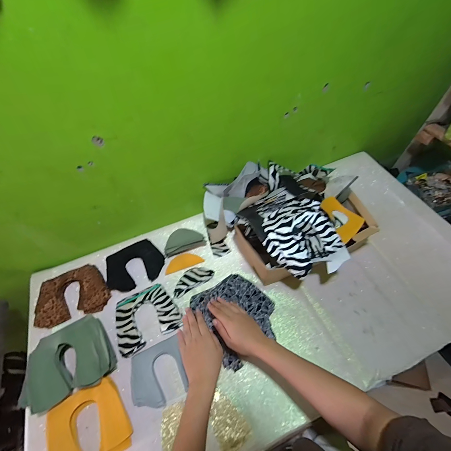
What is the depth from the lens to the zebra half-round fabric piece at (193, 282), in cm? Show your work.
Opposite edges: (173, 295), (214, 271)
Actual size across the line of sight ≈ 13.2 cm
Size in pixels = √((214 - 173)² + (295 - 271)²) = 48 px
Focal length ≈ 230 px
Depth = focal length · actual size / size in pixels = 230 · 13.2 / 48 = 63.2 cm
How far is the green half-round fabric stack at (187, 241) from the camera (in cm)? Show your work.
Opposite edges: (164, 251), (204, 237)
Actual size across the line of sight ≈ 12.9 cm
Size in pixels = √((204 - 164)² + (251 - 237)²) = 42 px
Depth = focal length · actual size / size in pixels = 230 · 12.9 / 42 = 70.6 cm
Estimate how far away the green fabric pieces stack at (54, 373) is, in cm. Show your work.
Opposite edges: (18, 404), (114, 350)
Actual size across the line of sight ≈ 24.7 cm
Size in pixels = √((114 - 18)² + (404 - 350)²) = 110 px
Depth = focal length · actual size / size in pixels = 230 · 24.7 / 110 = 51.6 cm
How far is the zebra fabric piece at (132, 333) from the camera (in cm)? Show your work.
Opposite edges: (117, 344), (179, 308)
Actual size across the line of sight ≈ 17.9 cm
Size in pixels = √((179 - 117)² + (344 - 308)²) = 72 px
Depth = focal length · actual size / size in pixels = 230 · 17.9 / 72 = 57.2 cm
